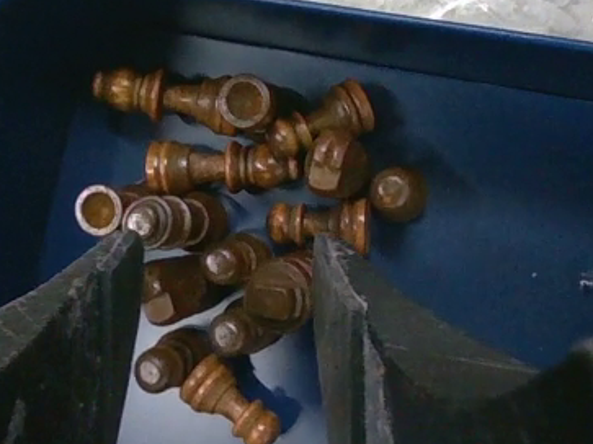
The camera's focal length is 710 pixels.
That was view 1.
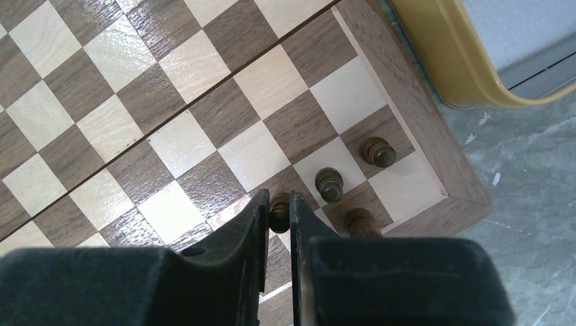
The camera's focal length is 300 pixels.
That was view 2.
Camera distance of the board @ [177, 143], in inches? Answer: Estimated at 6.6 in.
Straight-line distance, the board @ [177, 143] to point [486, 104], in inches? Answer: Best guess: 6.4 in.
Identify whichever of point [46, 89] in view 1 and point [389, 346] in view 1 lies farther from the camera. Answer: Point [46, 89] in view 1.
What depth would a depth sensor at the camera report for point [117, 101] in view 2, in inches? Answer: 6.5 in.
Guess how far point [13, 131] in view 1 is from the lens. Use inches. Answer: Approximately 7.2 in.
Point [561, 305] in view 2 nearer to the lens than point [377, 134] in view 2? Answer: No
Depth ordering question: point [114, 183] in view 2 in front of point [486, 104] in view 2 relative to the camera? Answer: No
